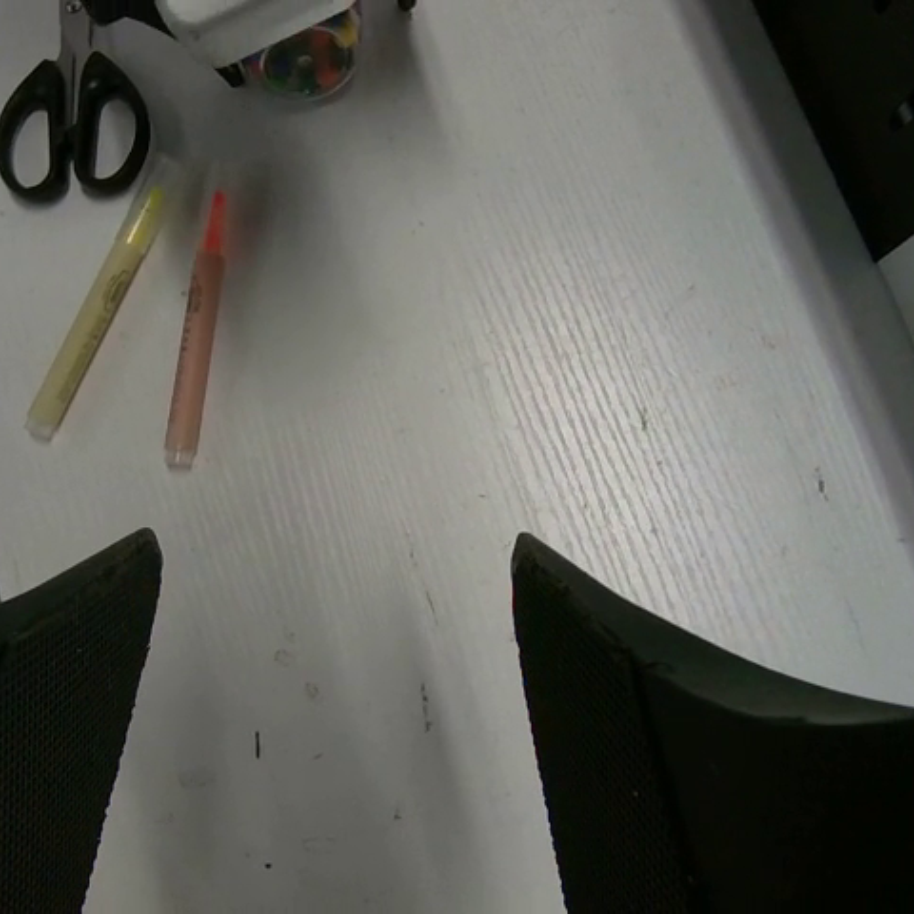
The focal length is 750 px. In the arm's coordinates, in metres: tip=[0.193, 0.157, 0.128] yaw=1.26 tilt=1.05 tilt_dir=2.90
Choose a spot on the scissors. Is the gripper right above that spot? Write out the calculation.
Scissors: at (73, 103)
Where the gripper would land: (385, 569)
Error right in the picture ≈ -0.128 m
Error up in the picture ≈ 0.188 m
Picture right, in the arm's axes = (cos(yaw), sin(yaw)) = (cos(1.26), sin(1.26)) = (0.306, 0.952)
Picture up, in the arm's axes = (-sin(yaw), cos(yaw)) = (-0.952, 0.306)
Move = error right × picture right + error up × picture up = -0.128 × (0.306, 0.952) + 0.188 × (-0.952, 0.306) = (-0.218, -0.064) m
Goal = tip + move = (0.193, 0.157) + (-0.218, -0.064) = (-0.025, 0.093) m
Distance to move = √((-0.218)² + (-0.064)²) = 0.227 m
Lined up (within 0.02 m)? 0.227 ≥ 0.02, so no
